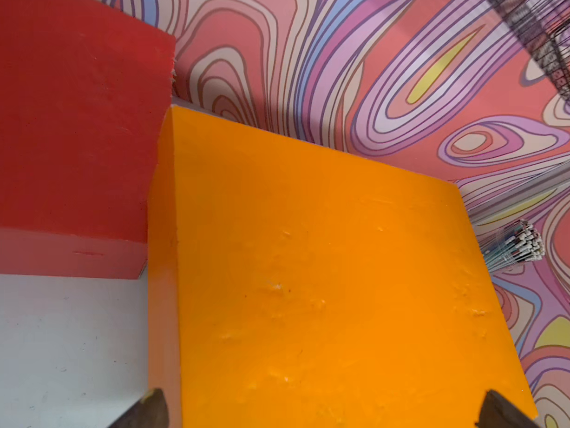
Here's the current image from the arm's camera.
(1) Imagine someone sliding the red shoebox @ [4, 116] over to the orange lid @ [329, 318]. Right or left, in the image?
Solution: right
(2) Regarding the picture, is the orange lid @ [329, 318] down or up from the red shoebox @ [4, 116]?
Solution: down
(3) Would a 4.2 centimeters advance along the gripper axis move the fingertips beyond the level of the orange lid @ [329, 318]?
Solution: no
